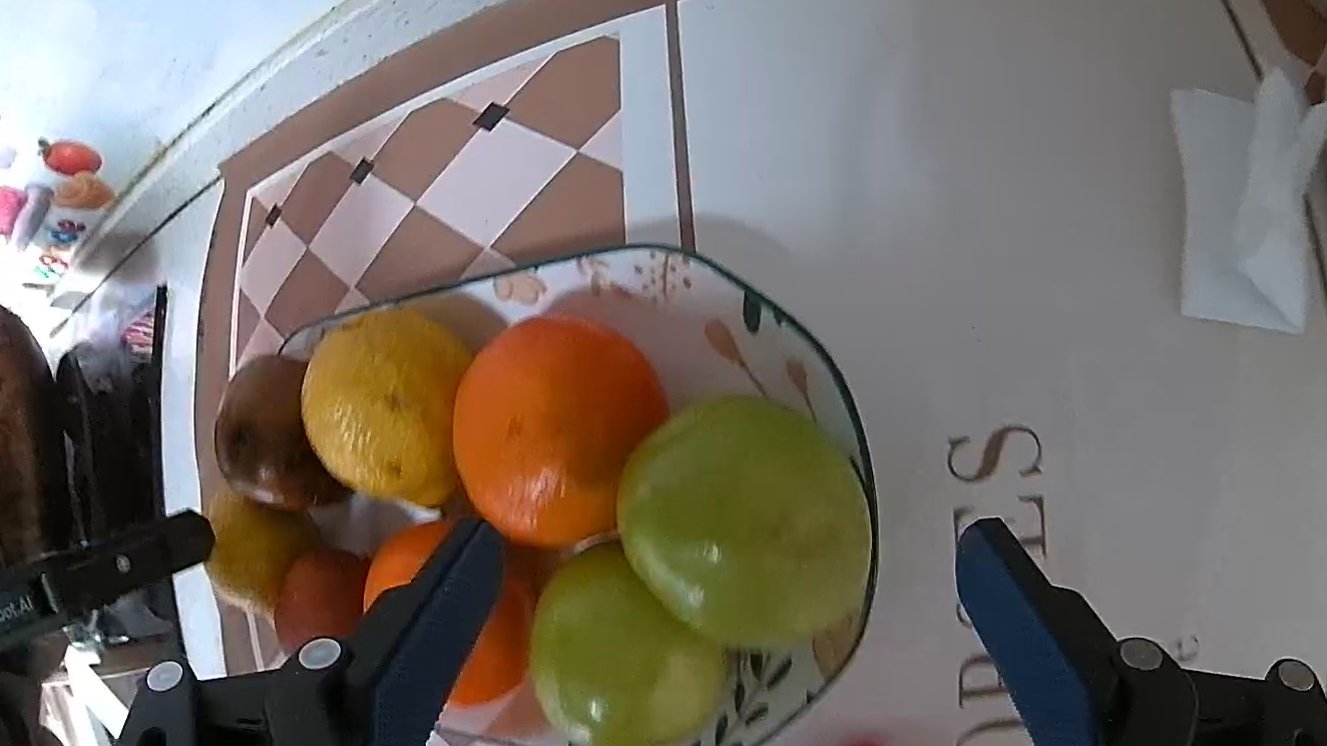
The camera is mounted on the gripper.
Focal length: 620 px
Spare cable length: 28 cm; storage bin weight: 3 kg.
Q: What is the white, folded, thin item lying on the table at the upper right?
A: A paper napkin or tissue
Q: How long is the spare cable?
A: 28 cm
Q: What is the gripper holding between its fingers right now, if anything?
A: Nothing
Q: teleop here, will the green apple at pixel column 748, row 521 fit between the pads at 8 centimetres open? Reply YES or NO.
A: YES
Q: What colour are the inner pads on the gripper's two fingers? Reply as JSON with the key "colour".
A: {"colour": "blue"}
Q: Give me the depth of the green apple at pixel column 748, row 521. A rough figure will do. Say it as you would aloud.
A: twelve centimetres
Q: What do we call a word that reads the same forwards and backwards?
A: A word that reads the same in both directions is called a palindrome.
